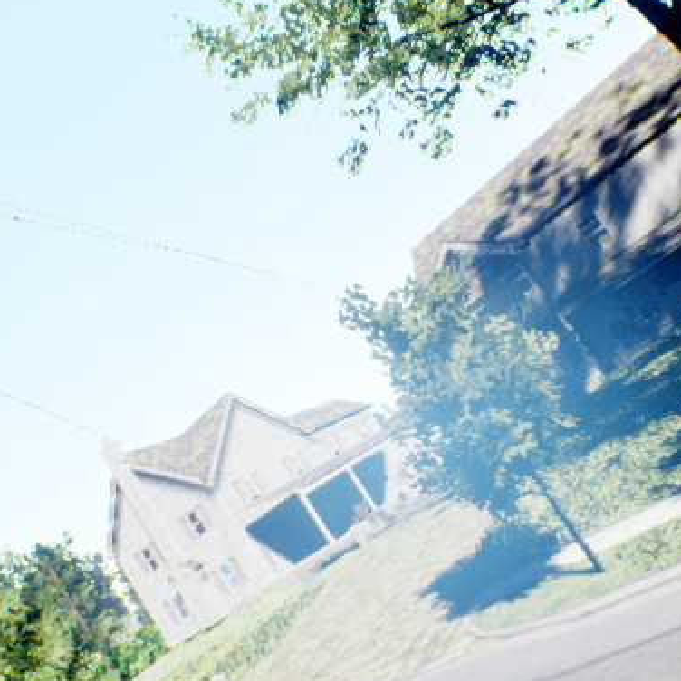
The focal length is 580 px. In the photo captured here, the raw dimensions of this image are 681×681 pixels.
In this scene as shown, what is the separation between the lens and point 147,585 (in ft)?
115

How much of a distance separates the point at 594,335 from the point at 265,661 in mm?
18668

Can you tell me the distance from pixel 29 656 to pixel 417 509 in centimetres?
1627

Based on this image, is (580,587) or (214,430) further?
(214,430)

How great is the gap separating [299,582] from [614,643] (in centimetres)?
2416

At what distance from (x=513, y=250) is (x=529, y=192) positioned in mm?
3553

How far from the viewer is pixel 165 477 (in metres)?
33.1

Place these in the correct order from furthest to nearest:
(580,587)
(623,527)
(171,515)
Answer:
(171,515), (623,527), (580,587)

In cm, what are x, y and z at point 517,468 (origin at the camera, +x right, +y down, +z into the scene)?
(314, 229, 998)

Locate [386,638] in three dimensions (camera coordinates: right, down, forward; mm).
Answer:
(1171, 7545, 13796)

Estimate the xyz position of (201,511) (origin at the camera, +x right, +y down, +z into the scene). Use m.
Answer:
(-7.80, 9.76, 32.05)

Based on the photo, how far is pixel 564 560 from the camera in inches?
436

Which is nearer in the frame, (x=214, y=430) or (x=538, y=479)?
(x=538, y=479)

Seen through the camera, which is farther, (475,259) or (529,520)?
(475,259)

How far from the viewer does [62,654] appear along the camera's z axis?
17.4m

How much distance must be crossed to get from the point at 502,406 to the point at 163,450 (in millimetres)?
30354

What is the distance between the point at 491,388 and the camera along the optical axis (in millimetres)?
9636

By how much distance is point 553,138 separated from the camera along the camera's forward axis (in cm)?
2903

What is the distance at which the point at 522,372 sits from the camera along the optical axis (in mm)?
9359

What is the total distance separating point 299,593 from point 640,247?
21.6 meters

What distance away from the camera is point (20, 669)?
55.9ft

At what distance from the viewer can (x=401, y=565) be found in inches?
746

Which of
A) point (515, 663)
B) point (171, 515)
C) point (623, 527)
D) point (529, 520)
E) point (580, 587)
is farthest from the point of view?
point (171, 515)
